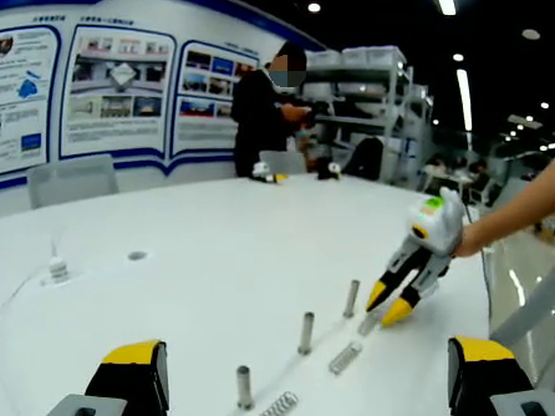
I need the depth offset of point x=512, y=132 relative to point x=164, y=137, please.
Answer: 1.47 m
For point x=326, y=299 and point x=229, y=74, which is farther from the camera?
Answer: Point x=229, y=74
Work out whether point x=388, y=146 or point x=478, y=300 is the more distant one.
Answer: Point x=388, y=146
